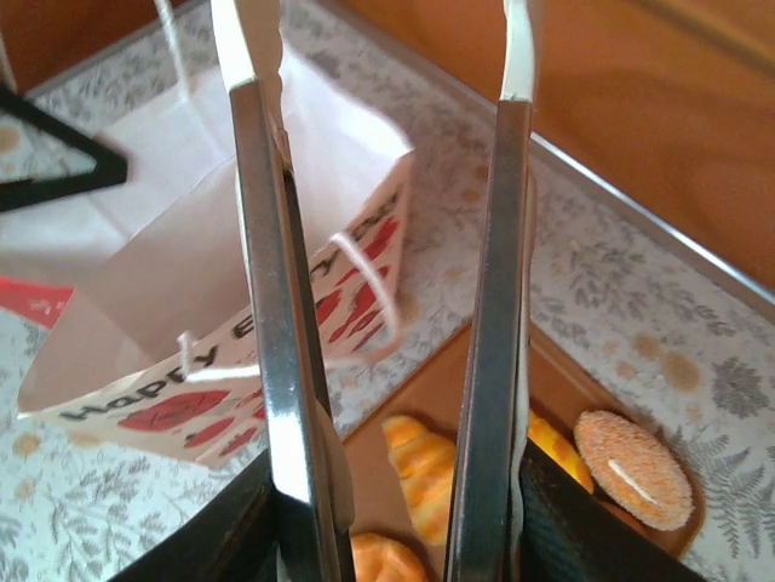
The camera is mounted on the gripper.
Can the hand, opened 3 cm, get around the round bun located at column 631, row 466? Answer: no
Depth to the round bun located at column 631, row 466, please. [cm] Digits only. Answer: 38.3
